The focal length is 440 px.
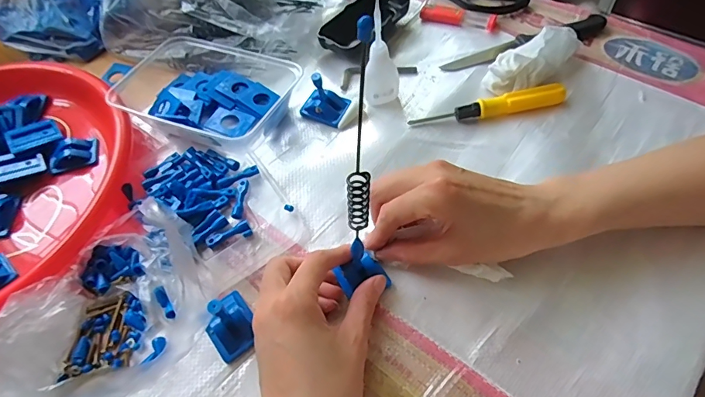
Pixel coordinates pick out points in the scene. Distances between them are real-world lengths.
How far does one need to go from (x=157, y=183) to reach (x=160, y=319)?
0.129m

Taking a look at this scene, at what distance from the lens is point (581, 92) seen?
416 mm

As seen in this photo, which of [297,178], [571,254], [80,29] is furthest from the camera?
[80,29]

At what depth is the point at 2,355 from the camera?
28.6 centimetres

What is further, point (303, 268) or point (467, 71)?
point (467, 71)

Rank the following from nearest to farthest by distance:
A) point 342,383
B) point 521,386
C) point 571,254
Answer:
point 342,383 → point 521,386 → point 571,254

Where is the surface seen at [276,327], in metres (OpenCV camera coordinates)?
(-0.045, 0.077, 0.260)

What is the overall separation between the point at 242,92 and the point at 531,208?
300 mm

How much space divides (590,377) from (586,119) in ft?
0.750

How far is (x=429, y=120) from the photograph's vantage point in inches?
16.03

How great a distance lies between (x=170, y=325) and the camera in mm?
326

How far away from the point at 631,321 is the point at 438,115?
22.7 cm

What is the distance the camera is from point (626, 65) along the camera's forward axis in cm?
43.2

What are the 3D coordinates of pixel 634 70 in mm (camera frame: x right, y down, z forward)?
(277, -126, 428)

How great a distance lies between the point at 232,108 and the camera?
43.4cm

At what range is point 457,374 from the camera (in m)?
0.289

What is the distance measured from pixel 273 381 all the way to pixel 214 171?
8.18 inches

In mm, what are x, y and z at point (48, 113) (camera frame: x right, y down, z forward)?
(-333, -93, 477)

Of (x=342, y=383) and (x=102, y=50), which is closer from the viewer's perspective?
(x=342, y=383)

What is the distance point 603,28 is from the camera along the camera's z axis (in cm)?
46.5

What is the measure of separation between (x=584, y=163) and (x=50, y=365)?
0.440m

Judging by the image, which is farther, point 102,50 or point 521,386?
point 102,50

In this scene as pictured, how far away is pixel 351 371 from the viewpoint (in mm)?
258
